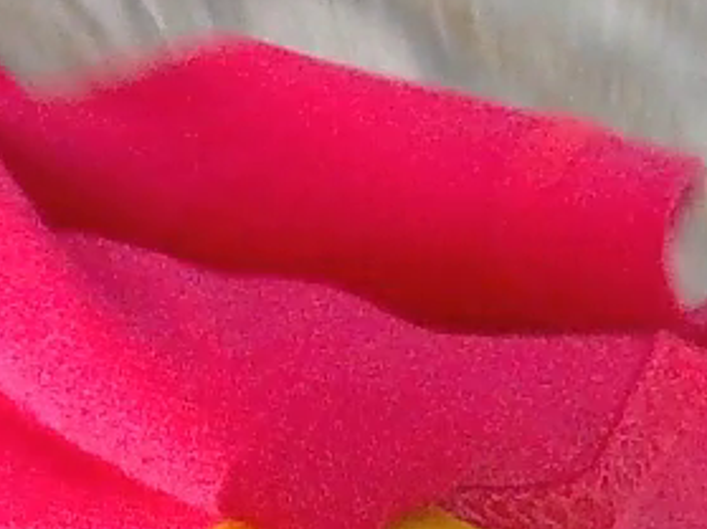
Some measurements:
Which is the more faraway one, point (102, 6) or point (297, 249)? Answer in JSON. Answer: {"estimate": "point (102, 6)"}
Camera distance of point (348, 267)? [inches] Answer in JSON. Answer: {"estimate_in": 9.7}
Let me know the depth of point (690, 231). [inches] Answer in JSON. Answer: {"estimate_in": 10.9}
i need the depth for point (447, 267)
[inches] Answer in JSON. Answer: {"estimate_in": 9.7}
